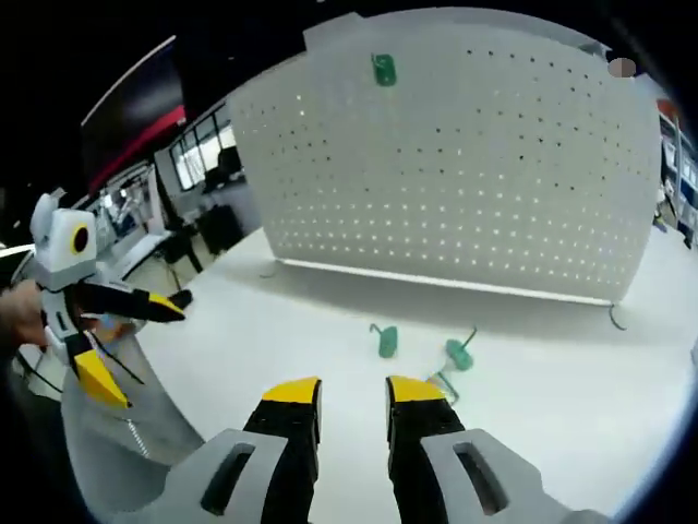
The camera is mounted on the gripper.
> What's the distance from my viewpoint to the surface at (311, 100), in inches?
around 10.0 inches
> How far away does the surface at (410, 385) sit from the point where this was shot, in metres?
around 0.091 metres
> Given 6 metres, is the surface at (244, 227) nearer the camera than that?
yes
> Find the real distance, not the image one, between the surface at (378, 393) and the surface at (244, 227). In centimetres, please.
around 271.1 centimetres
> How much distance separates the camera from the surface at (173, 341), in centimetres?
around 33.2 centimetres
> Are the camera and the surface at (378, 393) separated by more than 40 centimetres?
no
